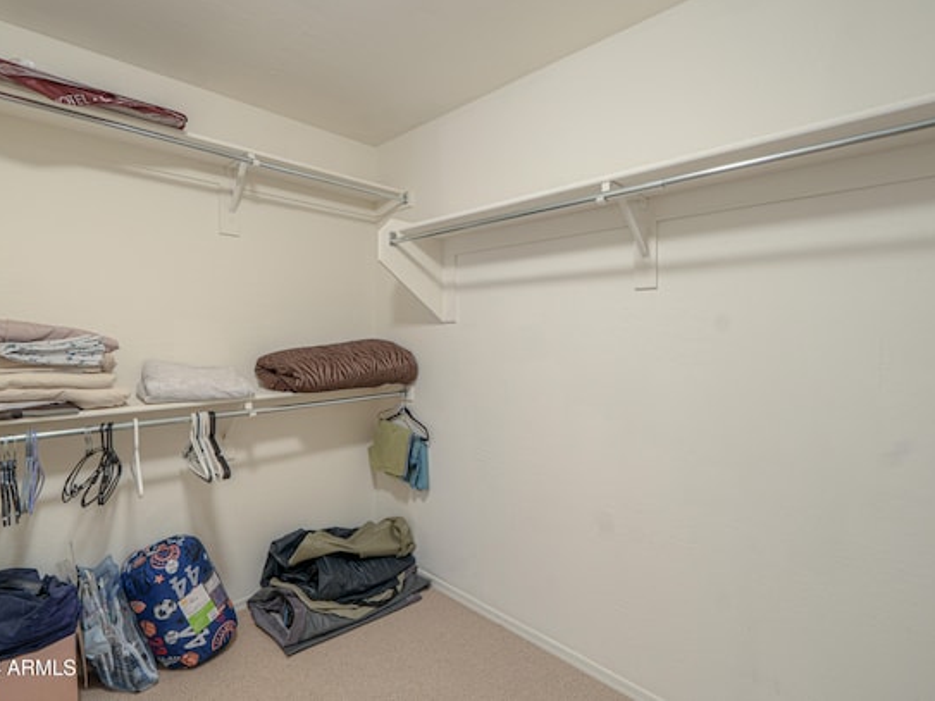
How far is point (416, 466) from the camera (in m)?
2.518
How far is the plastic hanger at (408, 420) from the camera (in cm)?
262.3
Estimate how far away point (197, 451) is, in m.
1.960
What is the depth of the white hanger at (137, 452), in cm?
176.4
